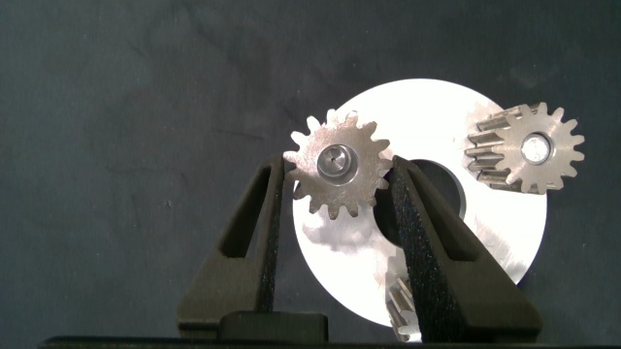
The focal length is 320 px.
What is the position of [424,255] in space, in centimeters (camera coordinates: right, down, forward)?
(3.2, 2.3, 8.8)

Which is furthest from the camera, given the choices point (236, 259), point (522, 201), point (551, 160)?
point (522, 201)

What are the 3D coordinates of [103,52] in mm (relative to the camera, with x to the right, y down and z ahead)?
(-120, -71, 181)

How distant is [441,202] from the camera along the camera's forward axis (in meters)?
0.10

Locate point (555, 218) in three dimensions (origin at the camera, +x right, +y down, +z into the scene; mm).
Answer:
(140, 26, 179)

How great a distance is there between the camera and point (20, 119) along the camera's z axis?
7.22 inches

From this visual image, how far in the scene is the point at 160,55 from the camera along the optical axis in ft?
0.59

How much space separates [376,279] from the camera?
0.17m

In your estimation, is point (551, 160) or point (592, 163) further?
point (592, 163)

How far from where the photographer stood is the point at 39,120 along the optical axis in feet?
0.60

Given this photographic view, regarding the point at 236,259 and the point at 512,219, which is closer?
the point at 236,259

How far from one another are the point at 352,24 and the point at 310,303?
0.16 meters

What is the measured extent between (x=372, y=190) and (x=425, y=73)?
0.326ft

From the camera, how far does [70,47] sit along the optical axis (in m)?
0.18

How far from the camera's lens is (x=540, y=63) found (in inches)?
6.97

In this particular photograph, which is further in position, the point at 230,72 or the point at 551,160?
the point at 230,72

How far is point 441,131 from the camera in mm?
171

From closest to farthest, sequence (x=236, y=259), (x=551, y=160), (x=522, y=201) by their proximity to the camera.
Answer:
(x=236, y=259), (x=551, y=160), (x=522, y=201)

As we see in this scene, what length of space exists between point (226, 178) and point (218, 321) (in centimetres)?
12.4

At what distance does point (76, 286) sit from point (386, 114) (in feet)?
0.68

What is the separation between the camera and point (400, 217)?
11.3 centimetres

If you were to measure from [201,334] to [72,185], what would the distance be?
0.554 ft

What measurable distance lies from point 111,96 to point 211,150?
0.07 metres
